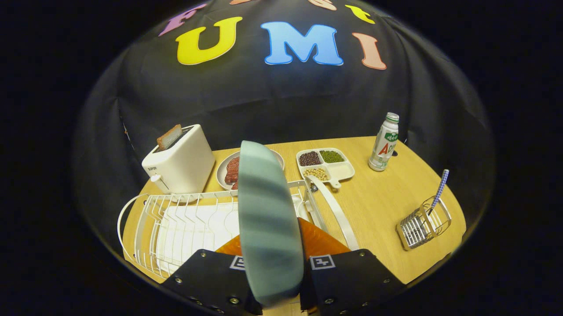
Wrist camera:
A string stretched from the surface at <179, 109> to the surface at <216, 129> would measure 22.0 cm.
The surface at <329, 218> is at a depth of 27.3 cm.
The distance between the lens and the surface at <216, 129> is 56.9 cm.
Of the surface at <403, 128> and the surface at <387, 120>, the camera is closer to the surface at <387, 120>.
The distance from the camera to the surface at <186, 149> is 29.0 cm.
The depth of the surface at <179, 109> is 46.4 cm.
